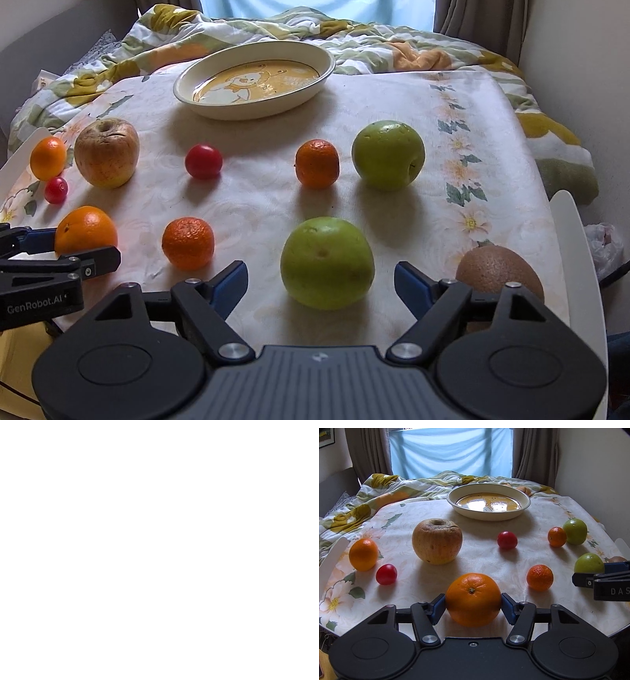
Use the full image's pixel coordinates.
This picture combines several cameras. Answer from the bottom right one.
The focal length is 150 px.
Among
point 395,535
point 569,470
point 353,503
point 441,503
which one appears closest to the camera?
point 395,535

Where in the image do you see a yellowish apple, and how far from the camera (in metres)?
(436, 541), 0.172 metres

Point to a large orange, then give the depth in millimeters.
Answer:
(473, 599), 123 millimeters

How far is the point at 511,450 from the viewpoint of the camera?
1237 mm

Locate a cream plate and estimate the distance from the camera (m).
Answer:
[489, 515], 0.263 m

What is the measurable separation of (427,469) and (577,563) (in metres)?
1.616

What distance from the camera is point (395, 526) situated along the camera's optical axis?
295 mm

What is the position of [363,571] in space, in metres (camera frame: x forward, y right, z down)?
(0.200, -0.191, 0.027)

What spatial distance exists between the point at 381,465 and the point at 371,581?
1.511m

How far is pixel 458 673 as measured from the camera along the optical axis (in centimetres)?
3.9

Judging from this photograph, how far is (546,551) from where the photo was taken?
0.232 meters

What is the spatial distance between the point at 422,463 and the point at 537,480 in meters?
1.202

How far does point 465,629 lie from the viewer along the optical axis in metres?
0.142

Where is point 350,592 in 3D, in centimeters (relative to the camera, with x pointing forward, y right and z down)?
(16.8, -19.7, 5.8)

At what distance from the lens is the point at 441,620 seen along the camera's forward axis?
0.487 feet

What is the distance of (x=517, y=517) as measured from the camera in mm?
312

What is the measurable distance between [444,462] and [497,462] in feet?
1.793

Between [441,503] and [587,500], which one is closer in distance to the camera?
[441,503]

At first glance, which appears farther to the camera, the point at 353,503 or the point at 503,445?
the point at 503,445

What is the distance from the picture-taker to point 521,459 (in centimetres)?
116.7
